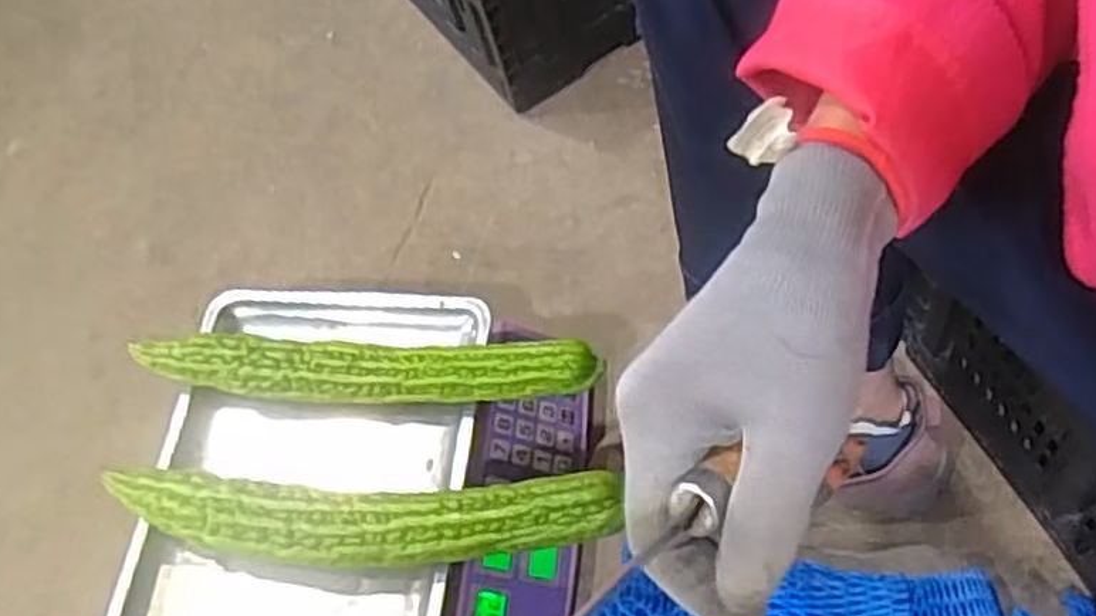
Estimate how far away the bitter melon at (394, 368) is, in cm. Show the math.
Edge pixels: (133, 359), (603, 368)
True span ≈ 30.5 cm
Span in pixels = sqrt((603 - 133)^2 + (368 - 359)^2) = 470 px
Focal length ≈ 950 px
Depth = focal length * true span / span in pixels = 950 * 30.5 / 470 = 61.6 cm
